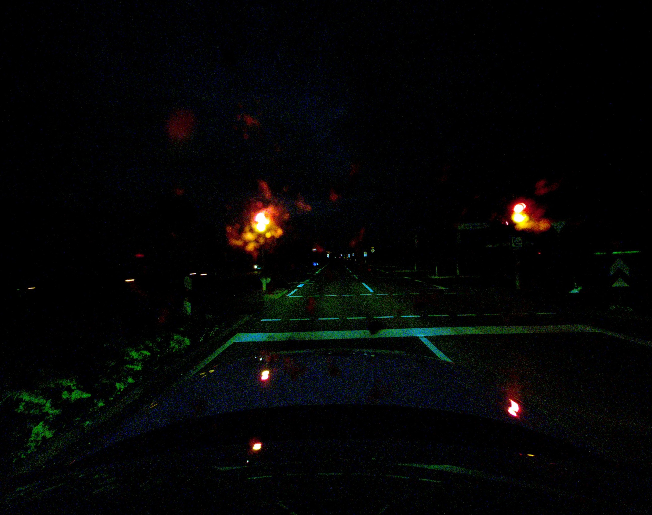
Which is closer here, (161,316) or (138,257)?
(161,316)

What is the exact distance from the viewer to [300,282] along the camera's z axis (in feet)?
51.0

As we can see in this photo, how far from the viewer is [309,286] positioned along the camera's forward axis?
13462 millimetres

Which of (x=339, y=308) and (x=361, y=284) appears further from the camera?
(x=361, y=284)

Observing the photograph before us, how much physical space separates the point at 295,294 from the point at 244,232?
2797 centimetres

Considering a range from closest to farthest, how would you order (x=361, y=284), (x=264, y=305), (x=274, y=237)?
(x=264, y=305), (x=274, y=237), (x=361, y=284)

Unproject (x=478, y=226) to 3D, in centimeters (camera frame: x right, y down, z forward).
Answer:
(1069, -213, 1762)

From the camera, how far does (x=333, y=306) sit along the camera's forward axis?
297 inches

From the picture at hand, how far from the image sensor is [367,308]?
7.22 meters

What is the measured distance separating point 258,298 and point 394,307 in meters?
4.94

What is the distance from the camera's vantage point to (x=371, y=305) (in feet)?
25.5

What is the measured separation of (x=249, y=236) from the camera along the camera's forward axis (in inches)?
411

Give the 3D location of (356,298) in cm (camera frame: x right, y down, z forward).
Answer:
(98, 155, 909)

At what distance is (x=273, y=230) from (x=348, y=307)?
5.50m

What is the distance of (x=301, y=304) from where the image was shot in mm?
8047

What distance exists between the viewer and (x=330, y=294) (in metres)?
10.0

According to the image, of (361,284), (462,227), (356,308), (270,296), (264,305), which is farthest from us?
(462,227)

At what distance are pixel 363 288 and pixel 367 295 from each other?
217 centimetres

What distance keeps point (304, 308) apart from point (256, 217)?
5.12m

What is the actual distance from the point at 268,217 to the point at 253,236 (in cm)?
109

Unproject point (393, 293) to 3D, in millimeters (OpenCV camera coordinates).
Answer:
(2629, 1529, 10169)

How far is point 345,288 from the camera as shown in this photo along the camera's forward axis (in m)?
11.8

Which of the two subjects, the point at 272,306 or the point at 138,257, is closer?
the point at 272,306
